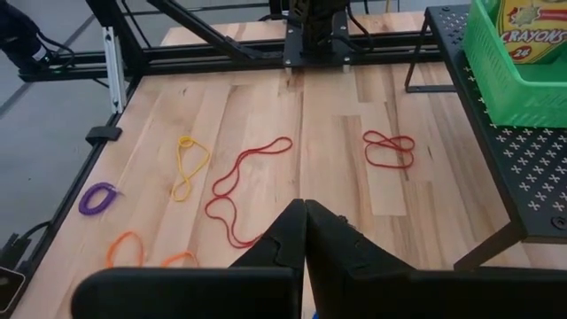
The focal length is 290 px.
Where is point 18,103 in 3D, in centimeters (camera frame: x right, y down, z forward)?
(-167.2, -37.0, 181.2)

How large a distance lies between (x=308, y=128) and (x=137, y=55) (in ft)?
1.25

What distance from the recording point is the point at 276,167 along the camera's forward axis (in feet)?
1.37

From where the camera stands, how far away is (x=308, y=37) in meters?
0.51

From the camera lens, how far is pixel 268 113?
0.49m

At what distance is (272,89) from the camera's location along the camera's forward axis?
1.718ft

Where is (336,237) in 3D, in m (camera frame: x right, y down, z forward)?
(0.014, 0.020, 0.073)

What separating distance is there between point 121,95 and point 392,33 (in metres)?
0.53

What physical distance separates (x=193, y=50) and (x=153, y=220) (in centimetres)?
37.2

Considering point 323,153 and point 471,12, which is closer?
point 471,12

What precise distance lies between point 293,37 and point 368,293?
581mm

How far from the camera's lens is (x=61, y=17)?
2742mm

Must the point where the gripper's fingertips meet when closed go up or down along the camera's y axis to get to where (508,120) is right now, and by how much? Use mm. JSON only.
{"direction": "up", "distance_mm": 53}

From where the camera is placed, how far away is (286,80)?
53.5cm

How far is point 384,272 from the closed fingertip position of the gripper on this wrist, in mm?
54

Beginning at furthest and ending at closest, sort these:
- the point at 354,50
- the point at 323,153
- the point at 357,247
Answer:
the point at 354,50 > the point at 323,153 > the point at 357,247

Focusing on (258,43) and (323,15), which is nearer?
(323,15)

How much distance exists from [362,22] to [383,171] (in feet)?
1.25

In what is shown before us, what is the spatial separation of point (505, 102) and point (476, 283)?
252 mm

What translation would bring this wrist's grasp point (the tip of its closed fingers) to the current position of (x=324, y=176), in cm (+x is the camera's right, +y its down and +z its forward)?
(5.0, 0.3, 29.1)

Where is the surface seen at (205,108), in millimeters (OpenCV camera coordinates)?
(-133, -94, 511)

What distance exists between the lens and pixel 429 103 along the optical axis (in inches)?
18.20

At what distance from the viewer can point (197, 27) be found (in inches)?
19.74

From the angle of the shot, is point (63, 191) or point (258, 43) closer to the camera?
point (63, 191)

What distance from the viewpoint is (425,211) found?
1.165 feet

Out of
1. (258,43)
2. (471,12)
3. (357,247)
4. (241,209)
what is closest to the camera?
(357,247)

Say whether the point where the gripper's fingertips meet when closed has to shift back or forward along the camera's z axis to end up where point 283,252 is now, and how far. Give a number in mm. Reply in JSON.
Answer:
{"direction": "back", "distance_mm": 44}
